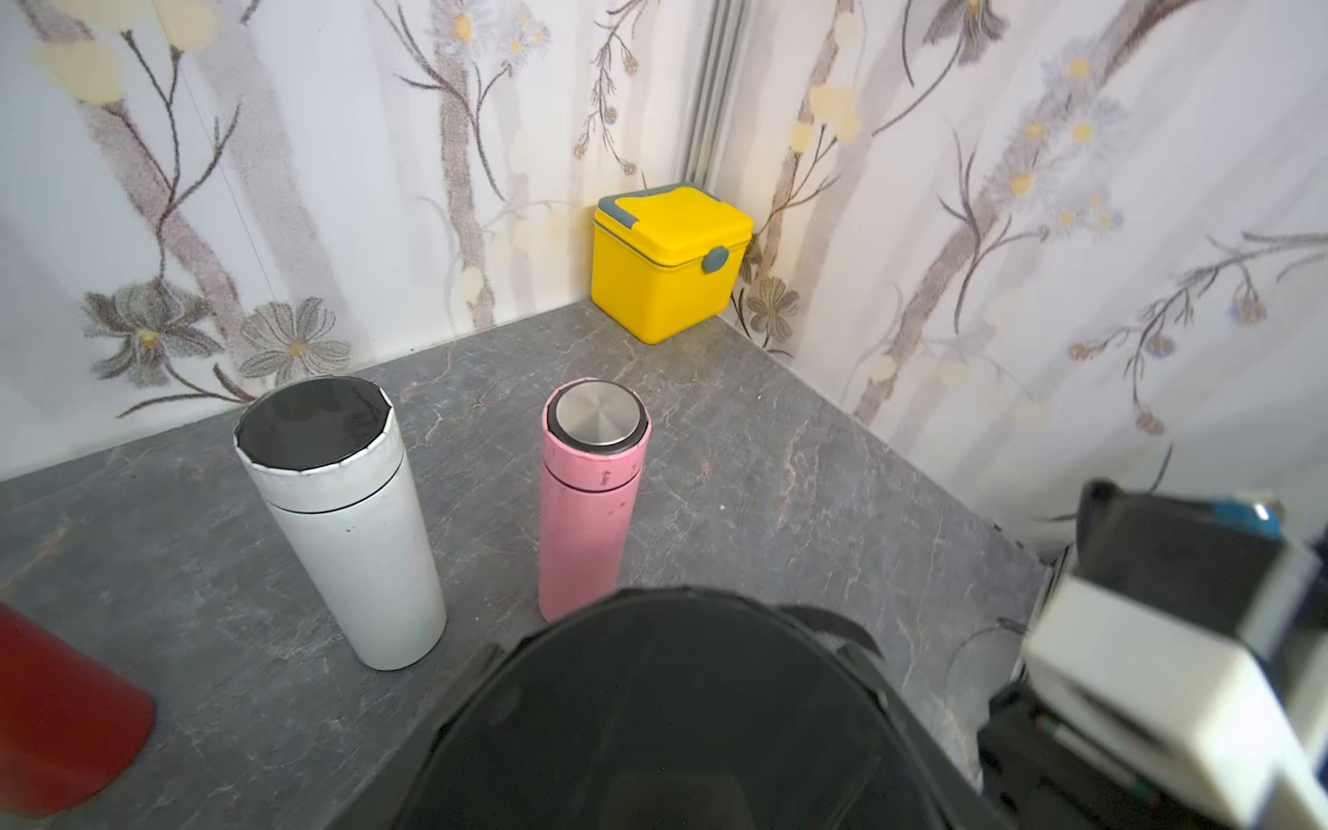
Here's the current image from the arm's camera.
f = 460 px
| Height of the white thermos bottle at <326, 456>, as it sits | 0.22m |
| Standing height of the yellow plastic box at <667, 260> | 0.16m |
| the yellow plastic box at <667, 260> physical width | 0.23m |
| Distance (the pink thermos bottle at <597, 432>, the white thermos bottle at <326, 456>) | 0.13m |
